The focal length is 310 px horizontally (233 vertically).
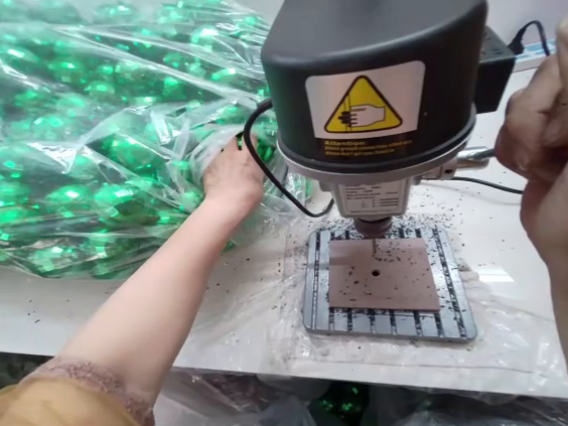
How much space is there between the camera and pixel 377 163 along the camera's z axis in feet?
0.45

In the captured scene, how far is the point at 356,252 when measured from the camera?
0.39 m

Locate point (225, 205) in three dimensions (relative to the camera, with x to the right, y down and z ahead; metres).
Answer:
(-0.063, -0.009, 0.328)

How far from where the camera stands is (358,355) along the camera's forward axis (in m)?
0.34

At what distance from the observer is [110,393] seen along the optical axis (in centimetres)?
19.7

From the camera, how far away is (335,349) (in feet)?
1.13

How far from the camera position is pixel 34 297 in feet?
1.68

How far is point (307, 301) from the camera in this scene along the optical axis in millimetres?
372

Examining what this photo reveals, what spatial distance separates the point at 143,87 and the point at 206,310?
418 mm

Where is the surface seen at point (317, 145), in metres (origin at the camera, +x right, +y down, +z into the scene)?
(0.014, -0.038, 0.139)

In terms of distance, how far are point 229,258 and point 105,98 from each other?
32.6 cm

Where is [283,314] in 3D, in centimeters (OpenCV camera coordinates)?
(-0.2, 16.7, 38.5)

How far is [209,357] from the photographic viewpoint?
366mm

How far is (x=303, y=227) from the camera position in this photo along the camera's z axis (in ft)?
1.53
